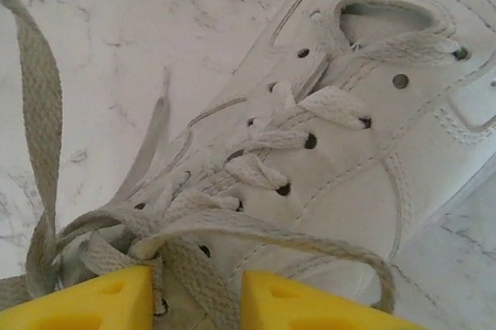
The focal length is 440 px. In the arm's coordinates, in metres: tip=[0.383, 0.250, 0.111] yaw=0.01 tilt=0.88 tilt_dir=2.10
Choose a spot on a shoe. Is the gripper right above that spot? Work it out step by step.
Shoe: at (392, 85)
Where the gripper would land: (198, 290)
Offset right in the image ≈ 0.041 m
Offset up in the image ≈ 0.047 m
Image right, in the arm's axes = (cos(yaw), sin(yaw)) = (cos(0.01), sin(0.01)) = (1.000, 0.010)
Image up, in the arm's axes = (-sin(yaw), cos(yaw)) = (-0.010, 1.000)
Move = offset right × image right + offset up × image up = 0.041 × (1.000, 0.010) + 0.047 × (-0.010, 1.000) = (0.041, 0.047) m
Goal = tip + move = (0.383, 0.250) + (0.041, 0.047) = (0.424, 0.297) m
Length of the move = √(0.041² + 0.047²) = 0.062 m
Lined up (within 0.02 m)? 0.062 ≥ 0.02, so no
